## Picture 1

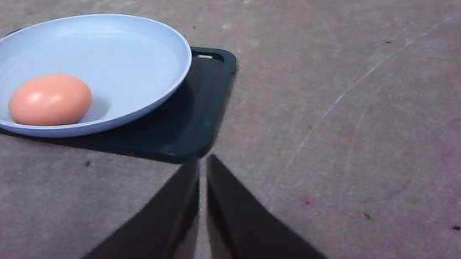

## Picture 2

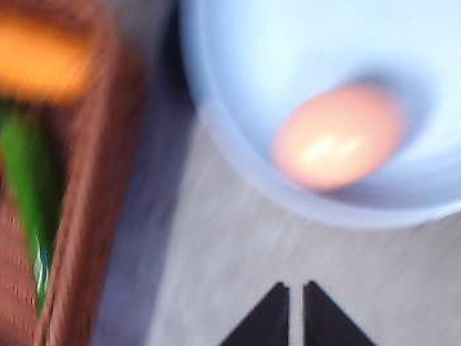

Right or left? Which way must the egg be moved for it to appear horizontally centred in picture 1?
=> right
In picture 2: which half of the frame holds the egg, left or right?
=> right
